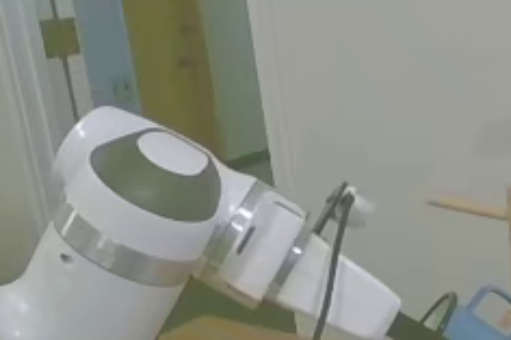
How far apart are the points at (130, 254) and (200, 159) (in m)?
0.085
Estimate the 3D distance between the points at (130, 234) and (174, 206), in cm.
3.0
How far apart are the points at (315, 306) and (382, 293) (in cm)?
4.4
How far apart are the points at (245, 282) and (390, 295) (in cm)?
9.5
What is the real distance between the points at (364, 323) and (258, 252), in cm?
8.3
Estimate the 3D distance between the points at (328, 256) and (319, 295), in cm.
2.6
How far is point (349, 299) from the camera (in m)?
0.549
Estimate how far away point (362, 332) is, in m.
0.549
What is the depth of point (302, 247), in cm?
56.1
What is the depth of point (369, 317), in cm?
54.9
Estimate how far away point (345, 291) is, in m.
0.549
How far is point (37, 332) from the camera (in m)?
0.527
